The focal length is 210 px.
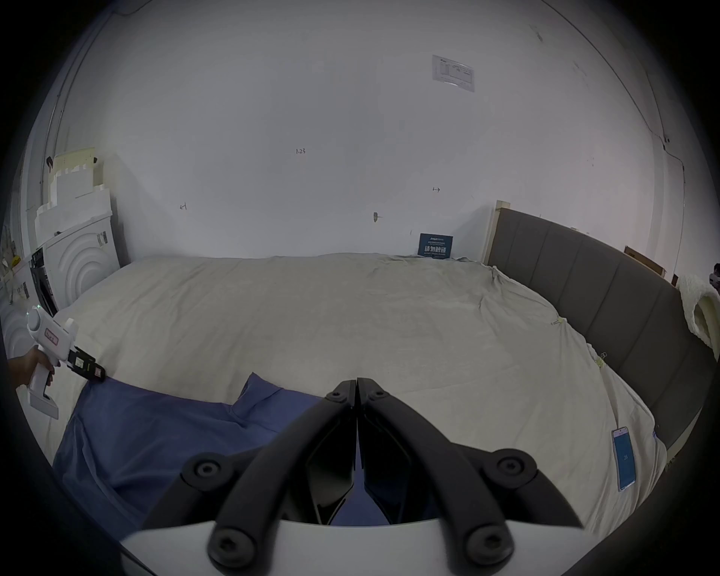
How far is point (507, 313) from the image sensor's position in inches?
20.64

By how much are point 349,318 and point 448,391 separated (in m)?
0.28

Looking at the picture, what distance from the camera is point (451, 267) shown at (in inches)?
32.91

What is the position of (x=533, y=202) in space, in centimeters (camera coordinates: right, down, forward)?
(98.9, -49.2, 89.4)

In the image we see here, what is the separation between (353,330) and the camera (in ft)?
1.51

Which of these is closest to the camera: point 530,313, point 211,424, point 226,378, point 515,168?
point 211,424

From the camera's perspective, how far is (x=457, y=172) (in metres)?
0.83

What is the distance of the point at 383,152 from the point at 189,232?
1016mm

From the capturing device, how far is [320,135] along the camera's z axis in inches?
28.68

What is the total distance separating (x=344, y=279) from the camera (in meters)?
0.69

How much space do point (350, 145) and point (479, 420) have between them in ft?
3.19

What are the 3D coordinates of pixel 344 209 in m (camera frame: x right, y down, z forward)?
(-0.068, -0.341, 0.884)

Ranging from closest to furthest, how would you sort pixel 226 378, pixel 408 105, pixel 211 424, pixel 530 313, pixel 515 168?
1. pixel 211 424
2. pixel 226 378
3. pixel 530 313
4. pixel 408 105
5. pixel 515 168

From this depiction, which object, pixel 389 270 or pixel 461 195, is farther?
pixel 461 195

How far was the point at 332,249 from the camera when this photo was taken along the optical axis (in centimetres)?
95.9

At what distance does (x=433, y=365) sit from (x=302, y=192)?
0.82 m

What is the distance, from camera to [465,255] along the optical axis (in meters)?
1.02

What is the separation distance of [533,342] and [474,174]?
81.2 centimetres

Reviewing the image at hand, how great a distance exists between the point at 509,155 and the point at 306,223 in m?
1.08

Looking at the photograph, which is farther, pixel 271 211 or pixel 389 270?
pixel 271 211

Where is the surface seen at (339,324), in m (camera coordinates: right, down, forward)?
(-0.047, 0.082, 0.477)

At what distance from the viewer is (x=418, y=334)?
458mm

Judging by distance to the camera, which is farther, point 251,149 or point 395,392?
point 251,149
